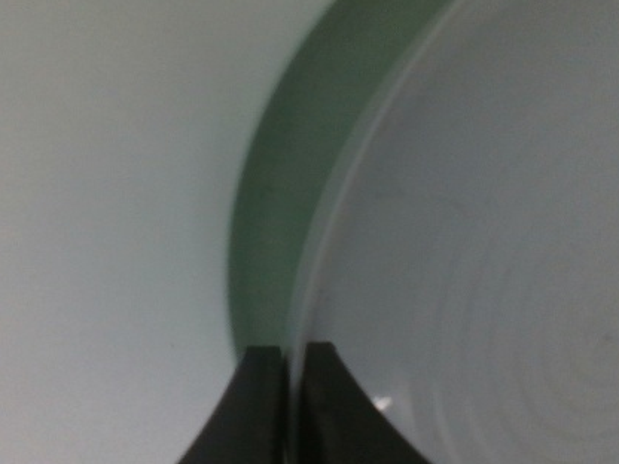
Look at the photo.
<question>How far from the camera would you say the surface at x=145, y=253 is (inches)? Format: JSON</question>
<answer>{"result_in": 6}</answer>
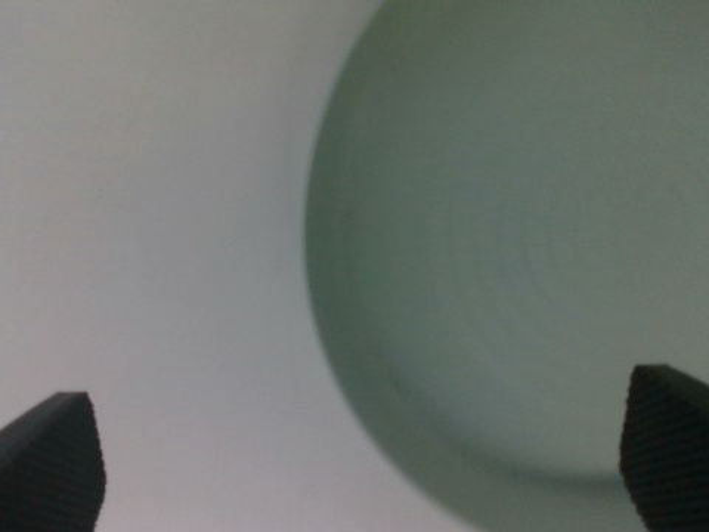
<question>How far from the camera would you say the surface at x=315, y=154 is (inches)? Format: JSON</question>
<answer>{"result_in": 7}</answer>
